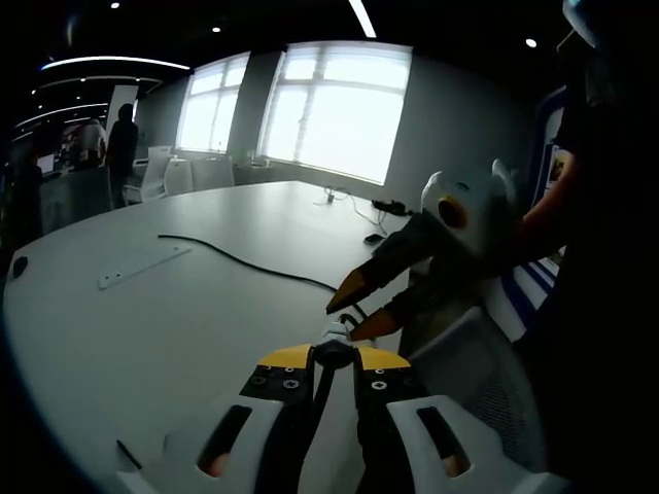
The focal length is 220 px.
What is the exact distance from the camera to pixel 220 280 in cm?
44.3

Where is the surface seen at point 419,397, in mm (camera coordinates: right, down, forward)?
(31, 54, 62)

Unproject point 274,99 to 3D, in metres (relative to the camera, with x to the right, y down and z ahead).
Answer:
(-0.841, -2.153, 2.499)

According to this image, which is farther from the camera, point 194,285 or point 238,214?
point 238,214

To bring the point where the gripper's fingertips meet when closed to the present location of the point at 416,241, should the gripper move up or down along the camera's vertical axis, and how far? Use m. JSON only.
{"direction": "up", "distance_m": 0.067}

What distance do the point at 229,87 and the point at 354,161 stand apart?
2753 millimetres

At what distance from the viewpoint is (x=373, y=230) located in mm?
1077

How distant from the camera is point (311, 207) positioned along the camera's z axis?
1.234 metres

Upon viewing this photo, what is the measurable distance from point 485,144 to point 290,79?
2.603 m

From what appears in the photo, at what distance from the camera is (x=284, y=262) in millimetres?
584

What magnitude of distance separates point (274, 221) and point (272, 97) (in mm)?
2703

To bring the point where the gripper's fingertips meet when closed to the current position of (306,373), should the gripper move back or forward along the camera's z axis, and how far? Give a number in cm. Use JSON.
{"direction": "back", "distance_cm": 3.3}

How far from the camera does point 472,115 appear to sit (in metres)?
1.620

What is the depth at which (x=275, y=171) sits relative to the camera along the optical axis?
8.673 ft

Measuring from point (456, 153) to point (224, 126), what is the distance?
137.03 inches

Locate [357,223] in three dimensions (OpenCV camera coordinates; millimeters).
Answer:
(127, -136, 1124)

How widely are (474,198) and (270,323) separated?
1.196 ft

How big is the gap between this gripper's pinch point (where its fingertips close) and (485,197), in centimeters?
14.0

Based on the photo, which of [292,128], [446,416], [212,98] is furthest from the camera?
[212,98]

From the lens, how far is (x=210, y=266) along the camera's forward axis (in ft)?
1.577

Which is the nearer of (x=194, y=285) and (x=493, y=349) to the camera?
(x=493, y=349)

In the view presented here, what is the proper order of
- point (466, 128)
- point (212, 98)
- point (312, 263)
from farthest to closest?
point (212, 98) > point (466, 128) > point (312, 263)

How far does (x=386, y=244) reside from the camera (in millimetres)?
208

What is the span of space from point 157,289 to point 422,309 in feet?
1.573

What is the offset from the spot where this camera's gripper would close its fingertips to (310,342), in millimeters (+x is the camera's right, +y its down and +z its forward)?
(-43, 101, 236)

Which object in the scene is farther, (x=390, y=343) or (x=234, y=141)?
(x=234, y=141)

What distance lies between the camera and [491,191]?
0.121m
